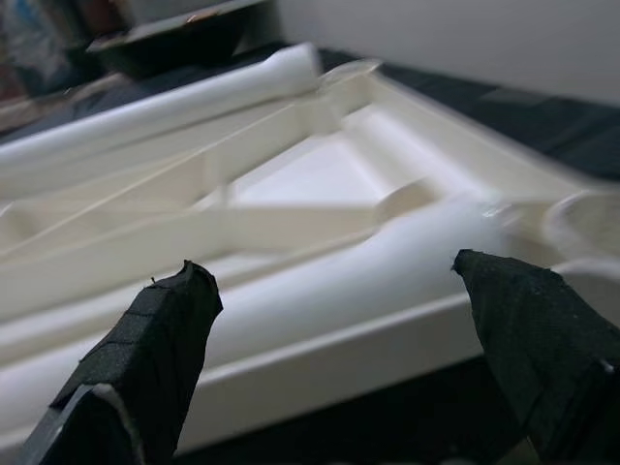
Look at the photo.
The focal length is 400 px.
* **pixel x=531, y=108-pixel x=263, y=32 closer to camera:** pixel x=531, y=108
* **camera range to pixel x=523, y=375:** 7.7cm
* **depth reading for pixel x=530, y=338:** 7.4cm
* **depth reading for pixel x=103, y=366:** 6.3cm
